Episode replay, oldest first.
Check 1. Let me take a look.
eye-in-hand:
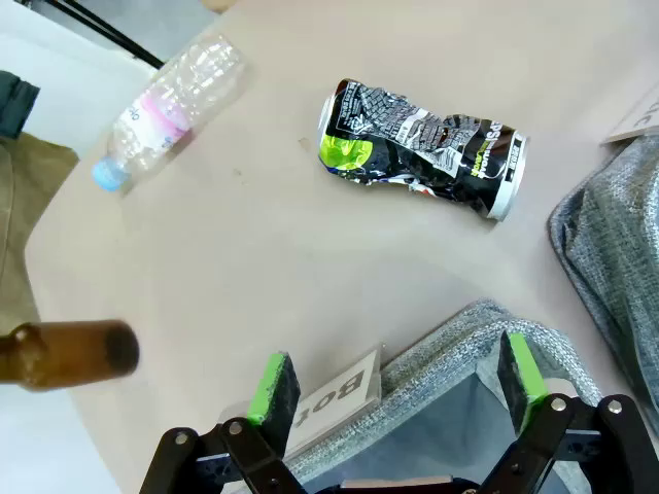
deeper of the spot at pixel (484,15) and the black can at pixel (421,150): The spot at pixel (484,15).
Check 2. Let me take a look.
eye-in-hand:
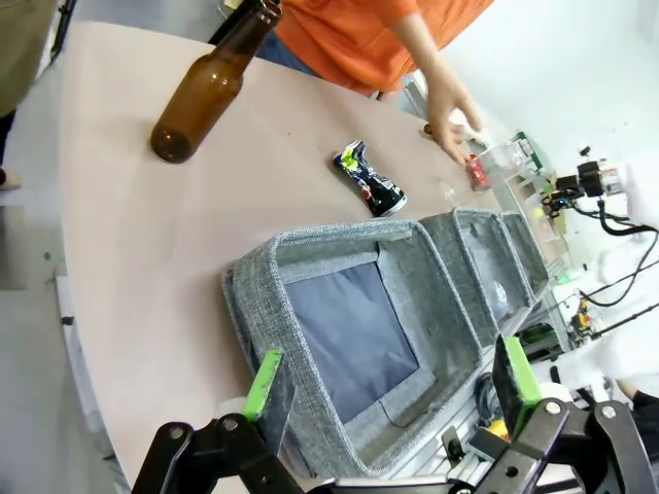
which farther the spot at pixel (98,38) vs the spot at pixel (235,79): The spot at pixel (98,38).
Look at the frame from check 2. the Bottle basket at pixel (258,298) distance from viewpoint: 30cm.
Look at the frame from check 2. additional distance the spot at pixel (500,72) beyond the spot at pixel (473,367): 274cm.
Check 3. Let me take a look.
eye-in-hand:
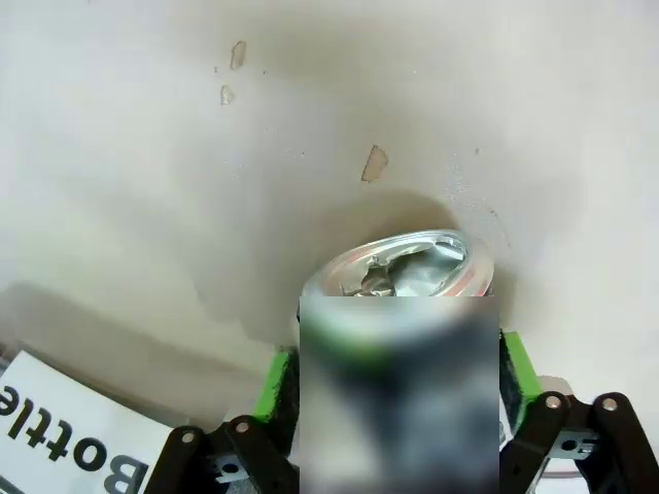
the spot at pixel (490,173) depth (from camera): 12cm.
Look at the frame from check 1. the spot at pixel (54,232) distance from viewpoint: 34cm.
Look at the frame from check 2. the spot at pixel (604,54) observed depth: 278cm.
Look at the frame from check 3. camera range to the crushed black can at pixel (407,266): 12cm.
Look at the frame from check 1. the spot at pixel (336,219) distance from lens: 25cm.
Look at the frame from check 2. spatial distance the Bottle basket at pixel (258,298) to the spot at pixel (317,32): 60cm.
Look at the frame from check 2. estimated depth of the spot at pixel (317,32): 66cm.
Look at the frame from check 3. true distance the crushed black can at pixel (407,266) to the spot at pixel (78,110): 13cm.
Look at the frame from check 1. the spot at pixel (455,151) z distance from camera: 19cm.
